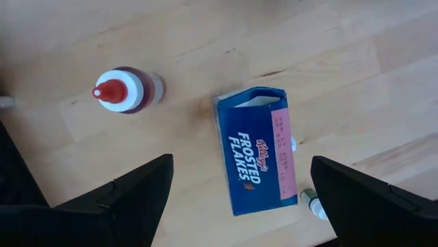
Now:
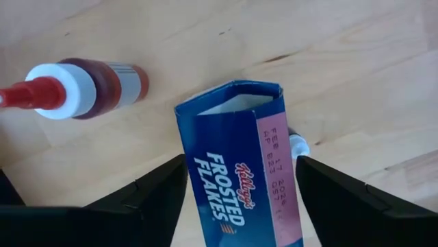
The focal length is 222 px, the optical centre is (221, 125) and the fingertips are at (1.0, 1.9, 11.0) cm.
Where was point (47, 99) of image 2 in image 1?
[117, 96]
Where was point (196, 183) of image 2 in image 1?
[228, 154]
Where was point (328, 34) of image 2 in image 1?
[309, 57]
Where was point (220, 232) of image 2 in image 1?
[243, 188]
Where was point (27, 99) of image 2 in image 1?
[110, 93]
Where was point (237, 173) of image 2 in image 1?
[257, 146]
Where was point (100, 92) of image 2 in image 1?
[145, 93]
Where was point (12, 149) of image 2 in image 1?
[37, 144]
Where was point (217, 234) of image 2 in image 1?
[241, 190]
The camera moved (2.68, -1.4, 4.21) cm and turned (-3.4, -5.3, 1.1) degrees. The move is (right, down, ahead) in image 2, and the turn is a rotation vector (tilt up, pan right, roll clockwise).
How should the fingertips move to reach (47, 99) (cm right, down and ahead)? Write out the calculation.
Same point in image 1: (117, 96)
Lens distortion: small
Without the rotation = (117, 96) rotated by (3.4, 5.3, -1.1) degrees = (140, 86)
Shift in x = 140 − 47 = 93 px
Pixels from centre = 140 − 221 = -81 px
Depth = (focal length × move right − pixels from centre × move ahead) / shift = (222 × 2.68 − (-81) × 4.21) / 93 = (594.96 − (-341.01)) / 93 = 935.97 / 93 = 10.1 cm
Right of the camera = (x − centre x) × depth / focal length = (47 − 221) × 10.1 / 222 = -7.9 cm
Down from the camera = (y − centre y) × depth / focal length = (99 − 125) × 10.1 / 222 = -1.2 cm
Offset = (right, down, depth) − fingertips = (-7.9, -1.2, 10.1) − (1.0, 1.9, 11.0) = (-8.9, -3.1, -0.9) cm
Is that point where the fingertips would close? no
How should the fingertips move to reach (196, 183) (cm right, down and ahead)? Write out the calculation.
Same point in image 1: (228, 154)
Lens distortion: small
Without the rotation = (228, 154) rotated by (3.4, 5.3, -1.1) degrees = (249, 141)
Shift in x = 249 − 196 = 53 px
Pixels from centre = 249 − 221 = 28 px
Depth = (focal length × move right − pixels from centre × move ahead) / shift = (222 × 2.68 − 28 × 4.21) / 53 = (594.96 − 117.88) / 53 = 477.08 / 53 = 9.0 cm
Right of the camera = (x − centre x) × depth / focal length = (196 − 221) × 9.0 / 222 = -1.0 cm
Down from the camera = (y − centre y) × depth / focal length = (183 − 125) × 9.0 / 222 = 2.4 cm
Offset = (right, down, depth) − fingertips = (-1.0, 2.4, 9.0) − (1.0, 1.9, 11.0) = (-2.0, 0.5, -2.0) cm
Is that point where the fingertips would close? maybe
